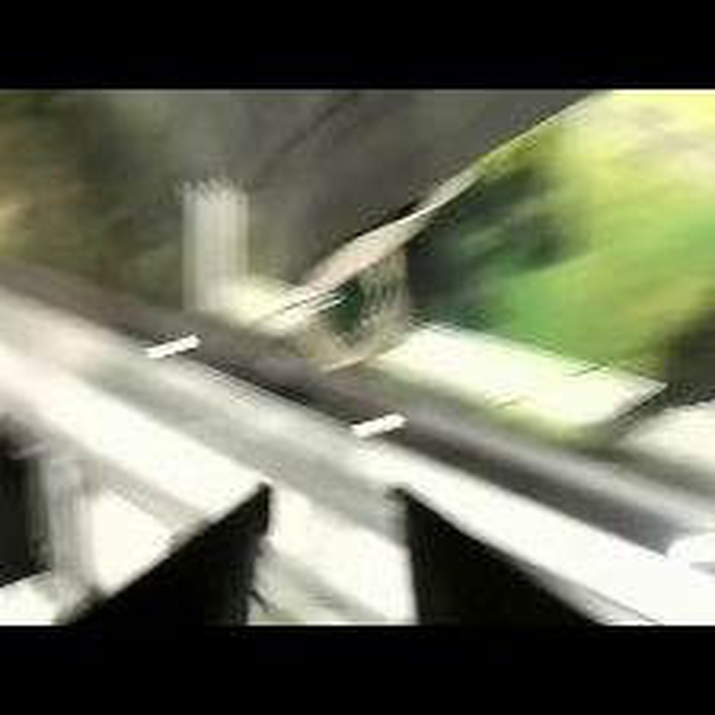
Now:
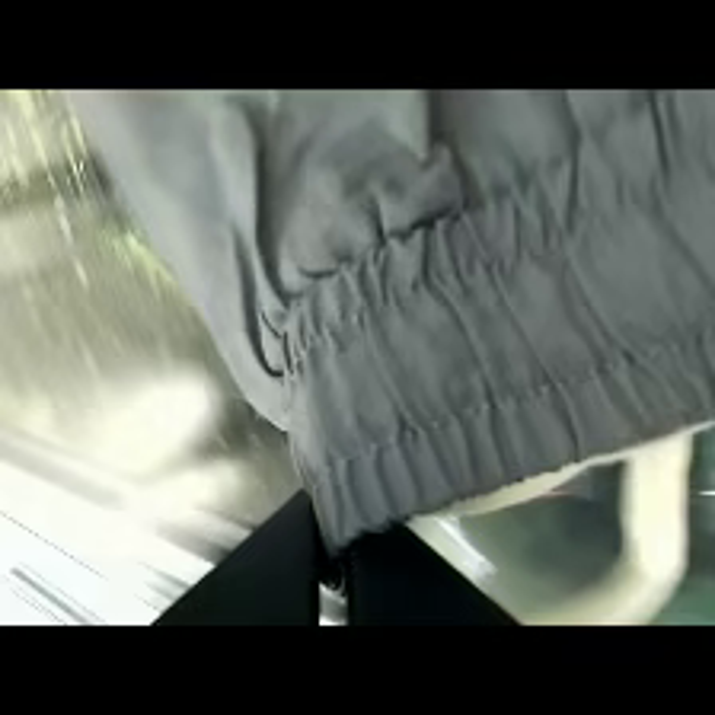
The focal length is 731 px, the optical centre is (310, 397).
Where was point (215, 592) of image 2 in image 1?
on the gripper
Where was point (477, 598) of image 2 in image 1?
on the gripper
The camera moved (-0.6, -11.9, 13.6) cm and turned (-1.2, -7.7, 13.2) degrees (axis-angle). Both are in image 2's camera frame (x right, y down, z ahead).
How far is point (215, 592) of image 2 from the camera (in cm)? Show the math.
Match in image 1: it moves with the camera, so can't triangulate
Estimated depth ≈ 13.9 cm
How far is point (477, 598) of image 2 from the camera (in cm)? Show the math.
Match in image 1: it moves with the camera, so can't triangulate
Estimated depth ≈ 12.9 cm
